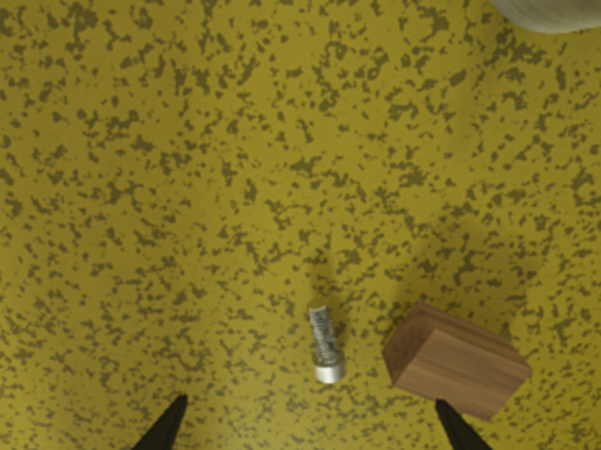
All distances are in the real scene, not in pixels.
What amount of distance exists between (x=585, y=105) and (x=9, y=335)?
26.4cm

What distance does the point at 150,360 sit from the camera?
0.18 metres

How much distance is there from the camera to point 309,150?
0.501ft

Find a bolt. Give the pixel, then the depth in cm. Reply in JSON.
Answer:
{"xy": [325, 344], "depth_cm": 16.9}

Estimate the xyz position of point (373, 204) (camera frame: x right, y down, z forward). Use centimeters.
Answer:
(3.0, -0.8, 16.1)

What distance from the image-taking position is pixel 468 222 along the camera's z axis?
165mm

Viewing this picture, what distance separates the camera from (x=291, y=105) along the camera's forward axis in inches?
5.79

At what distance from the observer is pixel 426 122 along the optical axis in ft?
0.49

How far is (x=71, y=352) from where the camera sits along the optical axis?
0.18 m

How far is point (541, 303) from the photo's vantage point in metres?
0.18

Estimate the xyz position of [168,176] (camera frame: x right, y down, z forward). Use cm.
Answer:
(-5.3, -1.9, 15.4)

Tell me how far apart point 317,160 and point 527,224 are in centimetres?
9.3

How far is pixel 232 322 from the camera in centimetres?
17.8

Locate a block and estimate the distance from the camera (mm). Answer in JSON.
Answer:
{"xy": [454, 362], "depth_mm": 161}

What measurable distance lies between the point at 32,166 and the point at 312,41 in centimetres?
11.8
